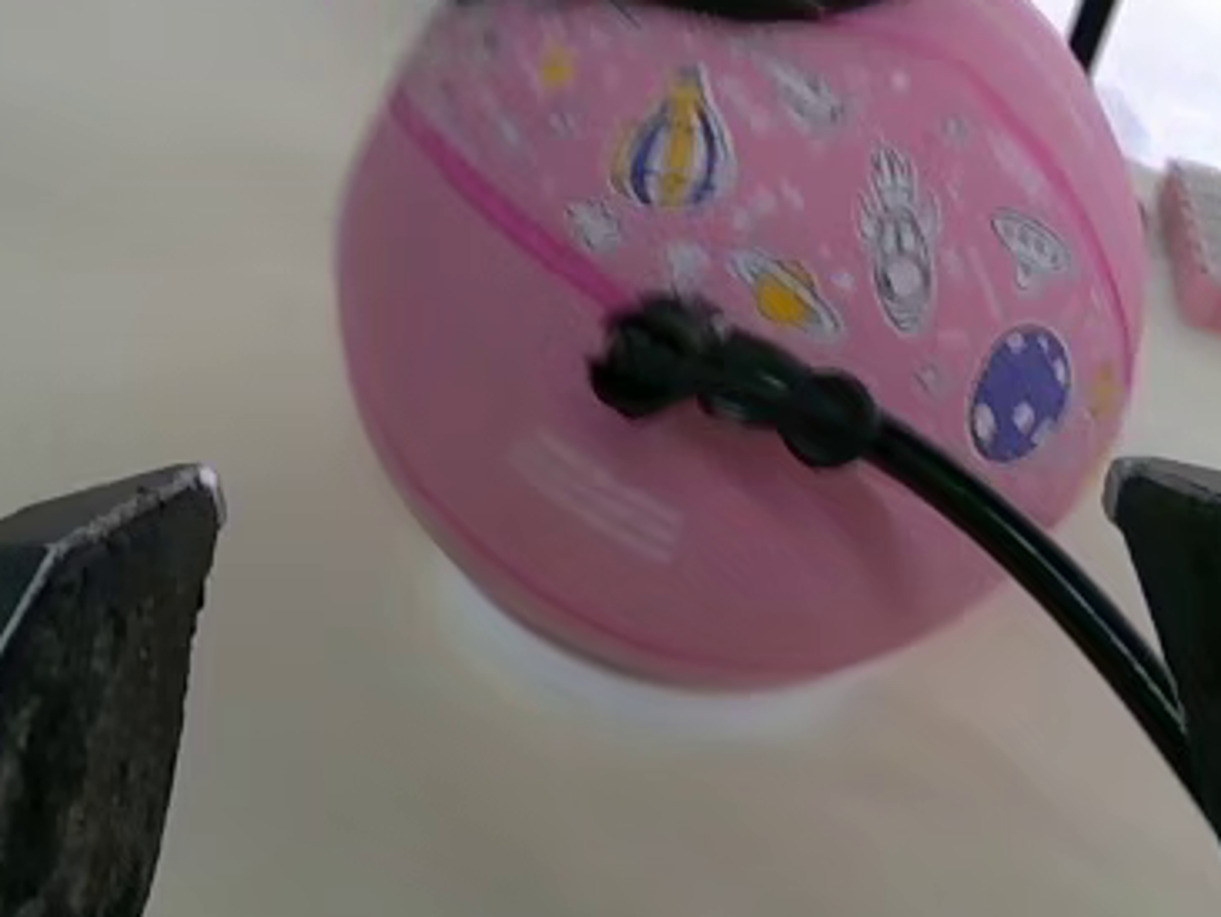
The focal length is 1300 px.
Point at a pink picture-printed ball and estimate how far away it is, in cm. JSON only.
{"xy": [889, 185], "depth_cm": 20.7}
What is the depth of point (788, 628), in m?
0.232
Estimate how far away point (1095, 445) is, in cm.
24.2
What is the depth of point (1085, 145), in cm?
23.0
